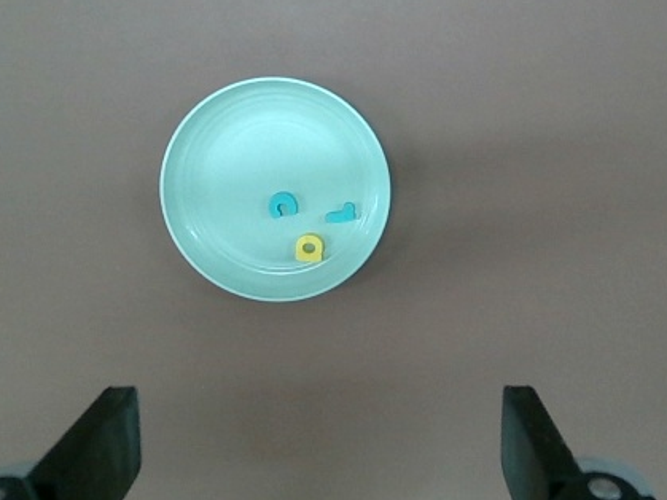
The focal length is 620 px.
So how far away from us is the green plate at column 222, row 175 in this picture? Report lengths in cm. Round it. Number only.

55

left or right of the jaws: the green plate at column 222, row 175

left

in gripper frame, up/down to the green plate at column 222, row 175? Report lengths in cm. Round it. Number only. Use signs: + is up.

2

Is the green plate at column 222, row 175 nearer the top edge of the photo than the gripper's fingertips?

yes

